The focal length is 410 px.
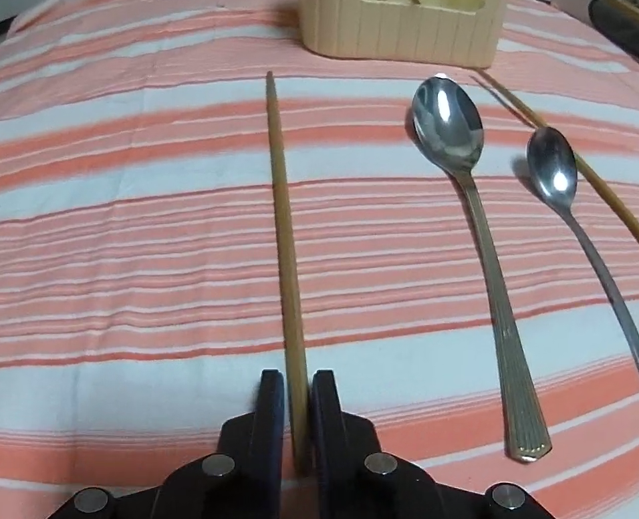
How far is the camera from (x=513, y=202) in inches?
7.51

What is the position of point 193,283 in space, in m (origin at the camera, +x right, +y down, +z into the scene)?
(-0.047, 0.009, 0.151)

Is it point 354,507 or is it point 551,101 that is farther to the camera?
point 551,101

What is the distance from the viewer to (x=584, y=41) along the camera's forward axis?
0.414m

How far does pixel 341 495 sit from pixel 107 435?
8.2 cm

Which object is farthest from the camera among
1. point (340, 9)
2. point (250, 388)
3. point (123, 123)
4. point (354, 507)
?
point (340, 9)

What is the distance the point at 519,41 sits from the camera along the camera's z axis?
14.13 inches

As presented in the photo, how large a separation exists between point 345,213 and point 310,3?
0.192 m

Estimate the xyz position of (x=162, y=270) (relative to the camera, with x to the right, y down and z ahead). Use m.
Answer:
(-0.062, 0.004, 0.154)

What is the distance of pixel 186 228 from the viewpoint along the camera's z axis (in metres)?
0.169

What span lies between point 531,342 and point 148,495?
137mm

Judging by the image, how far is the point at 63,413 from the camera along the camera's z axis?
11.3 centimetres

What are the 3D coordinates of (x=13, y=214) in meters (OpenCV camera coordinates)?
(-0.158, -0.026, 0.171)

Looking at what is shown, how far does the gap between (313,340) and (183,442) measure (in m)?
0.055

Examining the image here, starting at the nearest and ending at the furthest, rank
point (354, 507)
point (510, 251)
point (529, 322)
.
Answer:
1. point (354, 507)
2. point (529, 322)
3. point (510, 251)

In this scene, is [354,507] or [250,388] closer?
[354,507]

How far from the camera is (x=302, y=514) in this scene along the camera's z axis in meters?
0.101

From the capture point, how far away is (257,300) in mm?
147

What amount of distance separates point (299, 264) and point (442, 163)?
3.93 inches

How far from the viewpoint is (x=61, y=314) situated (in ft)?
0.451

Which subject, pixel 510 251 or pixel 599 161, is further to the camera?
pixel 599 161

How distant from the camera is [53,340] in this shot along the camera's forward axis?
0.427ft

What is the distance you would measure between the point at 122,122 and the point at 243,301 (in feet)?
0.502
